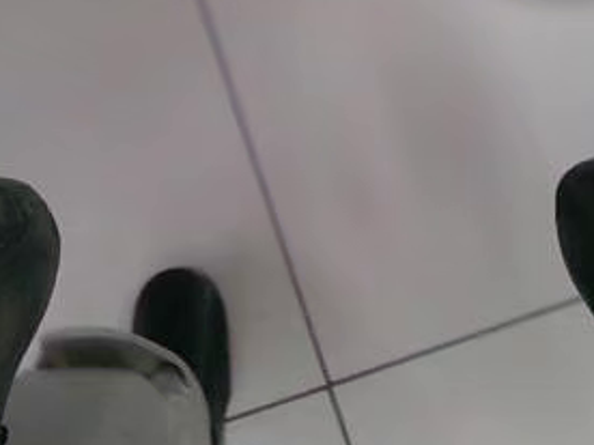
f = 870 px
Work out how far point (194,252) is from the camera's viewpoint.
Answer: 63.6cm.
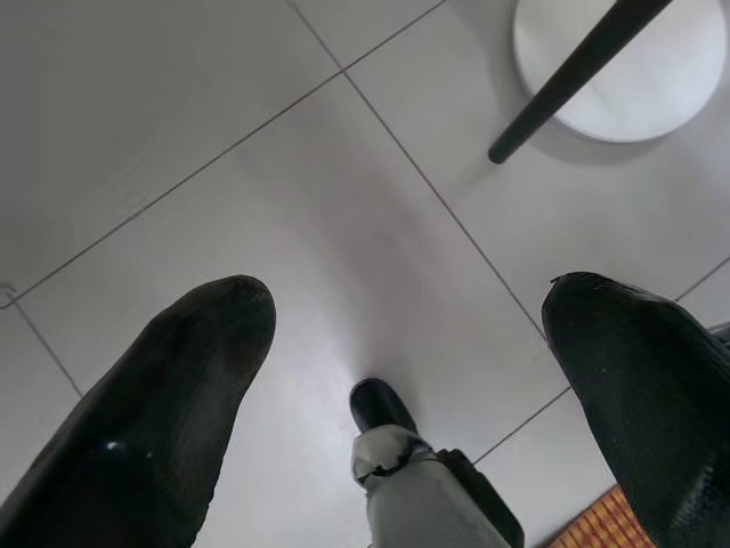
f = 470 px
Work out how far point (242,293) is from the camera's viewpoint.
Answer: 8.8cm.
